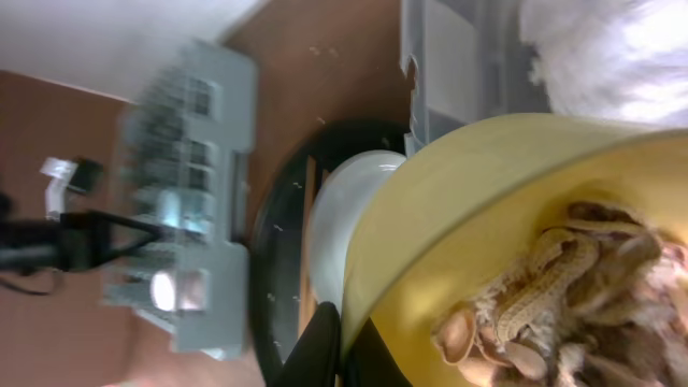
more distant of pixel (54, 128) / pixel (486, 253)	pixel (54, 128)
more distant of pixel (51, 34) / pixel (620, 361)	pixel (51, 34)
more distant of pixel (92, 282) / pixel (612, 220)	pixel (92, 282)
pixel (576, 356) observed depth (centimeters)	13.0
